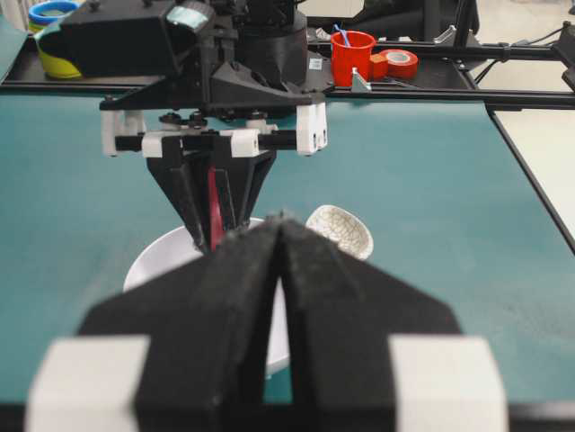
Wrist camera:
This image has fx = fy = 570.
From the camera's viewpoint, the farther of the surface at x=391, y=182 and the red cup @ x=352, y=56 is the red cup @ x=352, y=56.
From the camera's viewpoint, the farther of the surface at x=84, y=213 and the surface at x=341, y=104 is the surface at x=341, y=104.
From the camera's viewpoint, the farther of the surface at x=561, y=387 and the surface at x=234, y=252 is the surface at x=561, y=387.
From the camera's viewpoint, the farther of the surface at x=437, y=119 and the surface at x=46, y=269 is the surface at x=437, y=119.
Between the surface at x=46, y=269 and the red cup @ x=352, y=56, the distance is 0.51 m.
